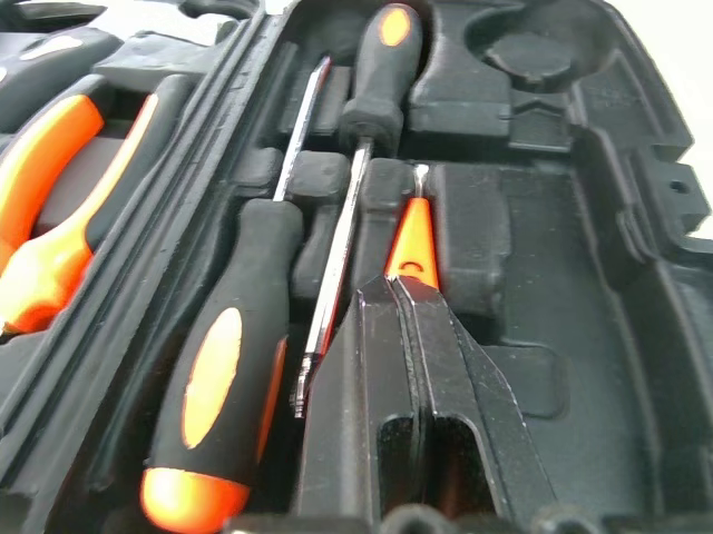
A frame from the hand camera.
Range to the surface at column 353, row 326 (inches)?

roughly 2.9 inches

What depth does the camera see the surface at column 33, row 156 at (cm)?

roughly 13.0 centimeters

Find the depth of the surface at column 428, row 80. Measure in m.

roughly 0.152 meters

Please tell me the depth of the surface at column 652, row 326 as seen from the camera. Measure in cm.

roughly 10.7 centimeters

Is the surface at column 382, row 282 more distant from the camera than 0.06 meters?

yes

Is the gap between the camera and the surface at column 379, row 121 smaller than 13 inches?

yes

